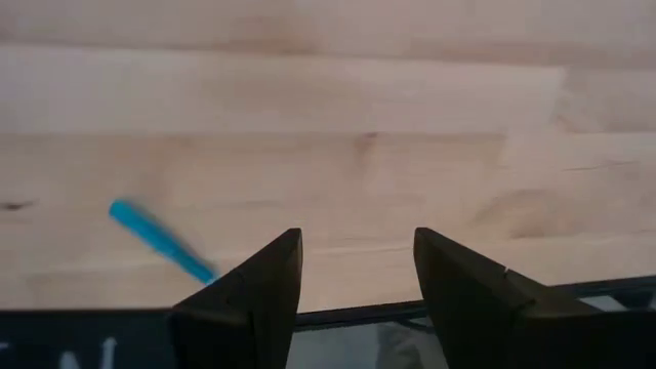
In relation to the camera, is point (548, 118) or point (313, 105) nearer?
point (313, 105)

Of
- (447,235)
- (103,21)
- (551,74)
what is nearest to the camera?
(103,21)

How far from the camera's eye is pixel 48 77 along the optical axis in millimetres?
174

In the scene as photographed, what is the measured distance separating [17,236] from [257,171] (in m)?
0.153

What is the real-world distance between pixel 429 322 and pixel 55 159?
314mm

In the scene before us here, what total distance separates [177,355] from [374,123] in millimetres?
198

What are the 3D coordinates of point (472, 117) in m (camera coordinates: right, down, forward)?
(0.099, -0.049, 0.232)

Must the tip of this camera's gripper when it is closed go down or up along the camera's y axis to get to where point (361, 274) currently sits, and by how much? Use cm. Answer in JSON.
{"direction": "down", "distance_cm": 5.2}

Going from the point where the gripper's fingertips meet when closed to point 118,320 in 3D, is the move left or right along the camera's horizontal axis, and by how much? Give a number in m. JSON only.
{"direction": "left", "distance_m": 0.033}

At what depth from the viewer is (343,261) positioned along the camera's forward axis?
0.264 meters

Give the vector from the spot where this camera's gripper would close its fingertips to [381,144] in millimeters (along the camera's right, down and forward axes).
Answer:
(25, -49, 117)

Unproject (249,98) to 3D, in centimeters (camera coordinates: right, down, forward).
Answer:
(-4.8, -5.3, 19.8)

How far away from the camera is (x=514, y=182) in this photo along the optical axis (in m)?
0.264

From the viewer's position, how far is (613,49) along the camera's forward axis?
232 mm

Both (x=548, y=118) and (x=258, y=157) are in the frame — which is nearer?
(x=258, y=157)

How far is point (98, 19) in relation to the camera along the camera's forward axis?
16.8cm

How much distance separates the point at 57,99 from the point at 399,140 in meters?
0.203

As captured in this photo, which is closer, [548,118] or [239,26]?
[239,26]

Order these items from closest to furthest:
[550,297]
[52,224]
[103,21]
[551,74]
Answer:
1. [550,297]
2. [103,21]
3. [52,224]
4. [551,74]

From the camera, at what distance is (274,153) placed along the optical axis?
0.706 feet

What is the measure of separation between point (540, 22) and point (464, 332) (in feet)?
0.732

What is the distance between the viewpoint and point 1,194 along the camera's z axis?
193mm

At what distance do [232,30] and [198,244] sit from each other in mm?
141

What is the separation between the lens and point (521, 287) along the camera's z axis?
0.067 metres

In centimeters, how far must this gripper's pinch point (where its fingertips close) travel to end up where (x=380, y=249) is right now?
16.2

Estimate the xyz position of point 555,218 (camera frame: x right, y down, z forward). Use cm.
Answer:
(19.8, 2.8, 29.0)

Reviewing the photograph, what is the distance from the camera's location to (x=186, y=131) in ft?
0.652
